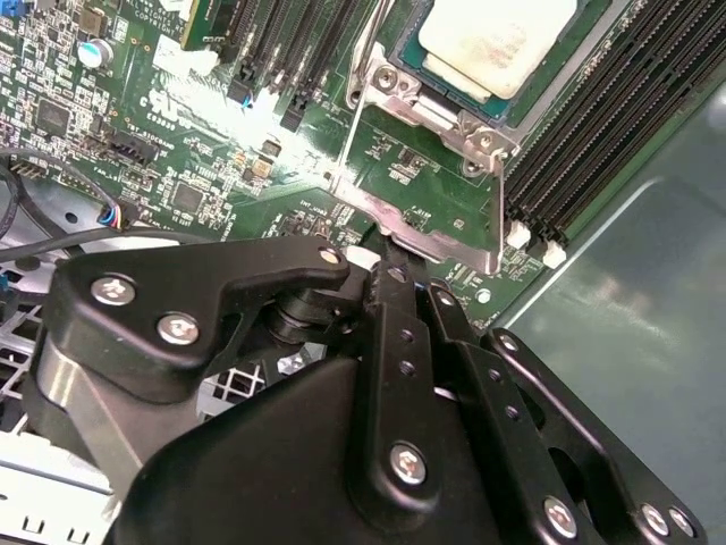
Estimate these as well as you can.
How far do you reckon the spot at [244, 93] is from the spot at [616, 327]?
A. 0.112 m
B. 0.063 m
C. 0.357 m
D. 0.200 m
D. 0.200 m
How far do you reckon the spot at [258, 152] is from the spot at [272, 140]?
0.008 m
How far do you reckon the spot at [591, 219] is from the spot at [681, 159]?
A. 0.073 m
B. 0.022 m
C. 0.040 m
C. 0.040 m
Is the spot at [598, 496] nearer the camera than the spot at [591, 219], or is it the reverse?
A. the spot at [598, 496]
B. the spot at [591, 219]
A. the spot at [598, 496]
So how far away from us is the spot at [681, 159] in this picture?
A. 0.301 m
B. 0.103 m
C. 0.517 m
D. 0.176 m
D. 0.176 m
Which object has the greater depth, the spot at [272, 140] or the spot at [244, 93]?
A. the spot at [244, 93]
B. the spot at [272, 140]
B. the spot at [272, 140]
how far away is the spot at [258, 152] from the camera in this shot
A. 0.186 m
B. 0.274 m
A. 0.186 m
What is the depth value of the spot at [616, 327]?
A. 0.105 m
B. 0.024 m
C. 0.221 m
D. 0.050 m
C. 0.221 m
